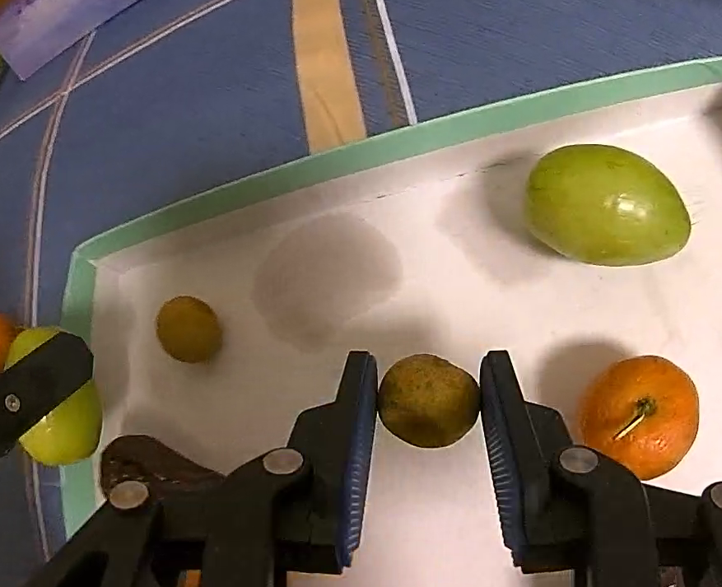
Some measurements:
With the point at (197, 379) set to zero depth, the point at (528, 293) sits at -4 cm.
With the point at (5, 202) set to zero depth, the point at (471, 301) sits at -13 cm.
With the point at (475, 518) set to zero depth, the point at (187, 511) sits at -7 cm.
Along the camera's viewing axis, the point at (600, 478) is 7 cm out.
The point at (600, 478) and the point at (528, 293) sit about 10 cm from each other.
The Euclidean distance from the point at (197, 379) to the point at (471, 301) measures 11 cm.
